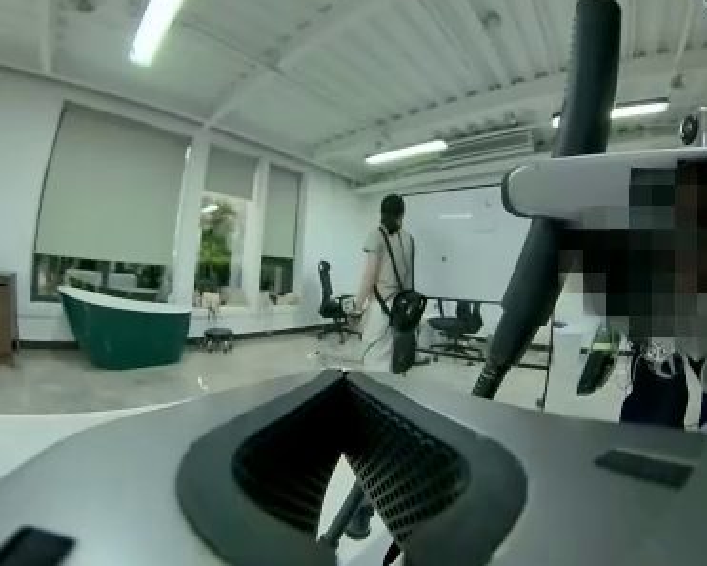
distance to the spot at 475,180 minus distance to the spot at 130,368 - 1.80 m
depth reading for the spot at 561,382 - 2.54 m
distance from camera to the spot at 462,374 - 2.90 m
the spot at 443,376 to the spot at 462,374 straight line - 0.22 m
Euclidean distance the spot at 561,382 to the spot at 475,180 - 2.95 m
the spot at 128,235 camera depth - 2.68 m
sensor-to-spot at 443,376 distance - 2.85 m
